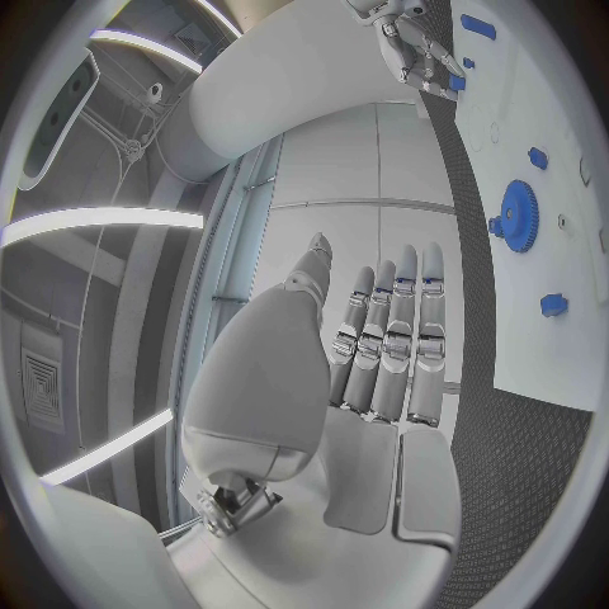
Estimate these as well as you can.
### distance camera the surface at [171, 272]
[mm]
roughly 1528 millimeters

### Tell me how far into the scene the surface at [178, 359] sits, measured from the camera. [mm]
roughly 1370 millimeters

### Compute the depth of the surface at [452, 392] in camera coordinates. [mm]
roughly 623 millimeters

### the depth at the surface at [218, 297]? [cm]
roughly 164.5 centimeters

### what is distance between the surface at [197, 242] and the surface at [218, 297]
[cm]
roughly 50.6 centimeters

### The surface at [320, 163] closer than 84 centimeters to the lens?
no

